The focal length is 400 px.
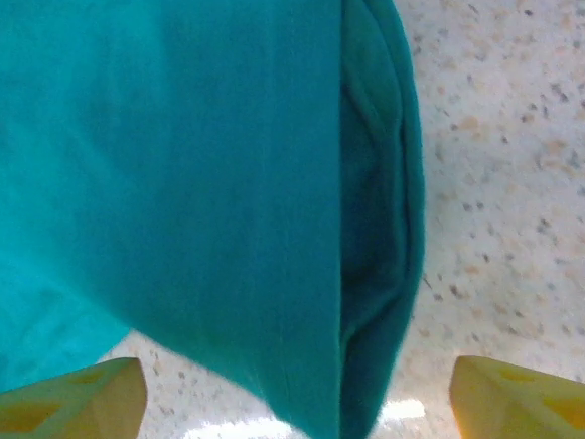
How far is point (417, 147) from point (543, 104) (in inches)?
1.32

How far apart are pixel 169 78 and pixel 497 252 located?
0.314 ft

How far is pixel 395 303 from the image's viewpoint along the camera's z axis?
0.324 ft

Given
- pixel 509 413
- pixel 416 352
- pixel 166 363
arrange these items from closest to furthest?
pixel 509 413
pixel 416 352
pixel 166 363

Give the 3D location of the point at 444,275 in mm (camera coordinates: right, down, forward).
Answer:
(42, 16, 109)

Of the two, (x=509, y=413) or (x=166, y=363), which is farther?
(x=166, y=363)

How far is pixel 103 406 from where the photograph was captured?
0.07 m

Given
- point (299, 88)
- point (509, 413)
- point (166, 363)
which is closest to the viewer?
point (509, 413)

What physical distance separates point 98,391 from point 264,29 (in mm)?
85

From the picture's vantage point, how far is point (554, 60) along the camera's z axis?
9.9 centimetres

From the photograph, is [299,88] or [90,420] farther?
[299,88]

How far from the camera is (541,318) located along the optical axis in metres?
0.10

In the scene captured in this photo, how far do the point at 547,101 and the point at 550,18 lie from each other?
2.0 cm

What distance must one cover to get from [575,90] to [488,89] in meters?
0.02

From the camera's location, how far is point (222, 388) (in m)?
0.13

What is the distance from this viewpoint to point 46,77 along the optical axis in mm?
105

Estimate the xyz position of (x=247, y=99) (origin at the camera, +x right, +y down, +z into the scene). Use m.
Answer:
(-0.010, -0.028, 0.092)

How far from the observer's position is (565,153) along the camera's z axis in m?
0.10

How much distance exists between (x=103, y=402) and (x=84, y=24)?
0.09 m

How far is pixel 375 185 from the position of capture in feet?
0.35

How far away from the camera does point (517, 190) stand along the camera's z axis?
10.3 centimetres

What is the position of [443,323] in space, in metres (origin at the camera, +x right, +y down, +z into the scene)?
(0.043, 0.030, 0.110)

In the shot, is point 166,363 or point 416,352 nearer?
point 416,352
